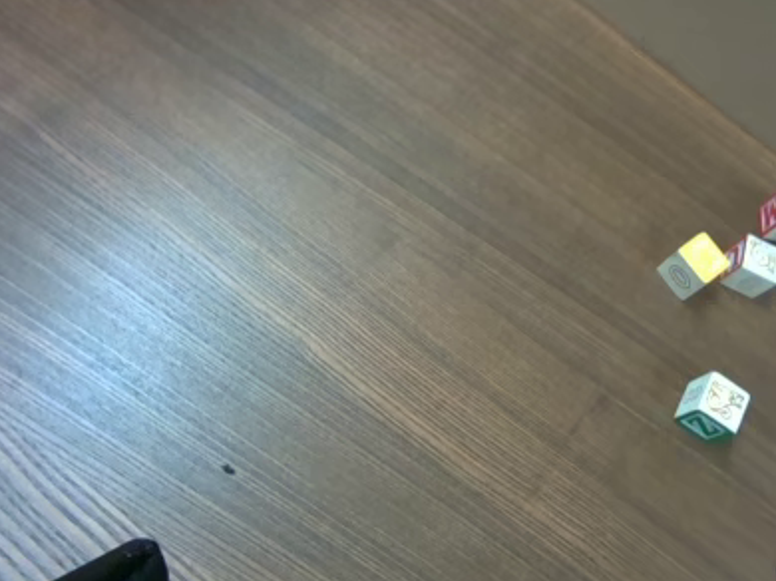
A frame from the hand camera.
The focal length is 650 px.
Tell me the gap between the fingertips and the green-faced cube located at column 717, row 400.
About 34.2 cm
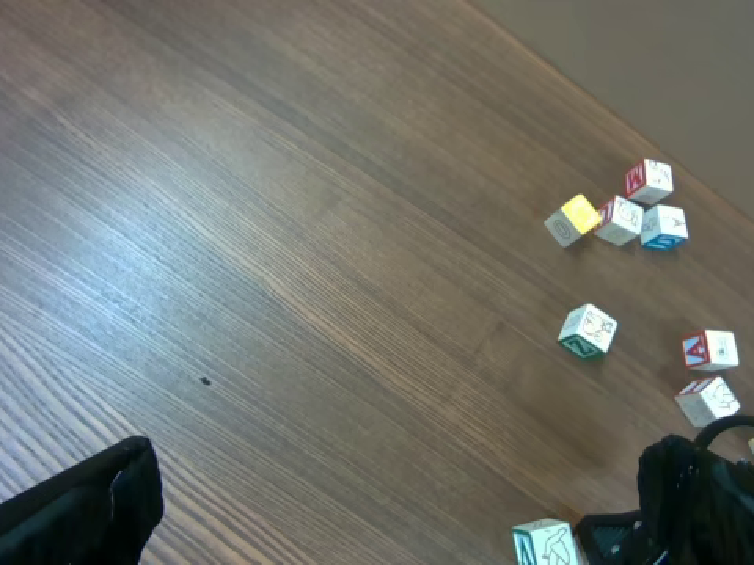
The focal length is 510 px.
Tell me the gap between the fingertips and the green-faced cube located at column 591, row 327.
About 34.2 cm
